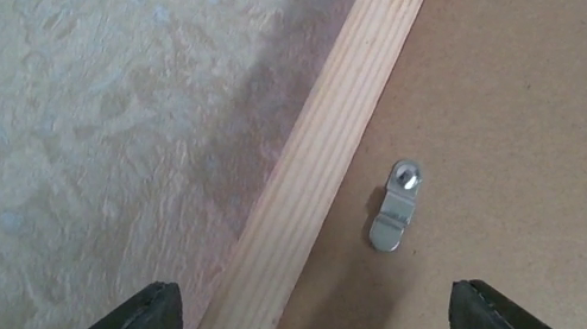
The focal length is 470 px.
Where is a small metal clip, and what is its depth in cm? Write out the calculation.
Position in the image: (397, 210)
Edges: (381, 250), (412, 162)
Span in pixels = √((412 − 381)² + (250 − 162)²) = 93 px
Physical span ≈ 2.5 cm
Distance = focal length × physical span ÷ span in pixels = 470 × 2.5 ÷ 93 = 12.6 cm
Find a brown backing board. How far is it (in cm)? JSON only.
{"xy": [537, 92], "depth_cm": 13.5}
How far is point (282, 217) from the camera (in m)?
0.111
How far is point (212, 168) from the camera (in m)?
0.122
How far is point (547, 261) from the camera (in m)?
0.127
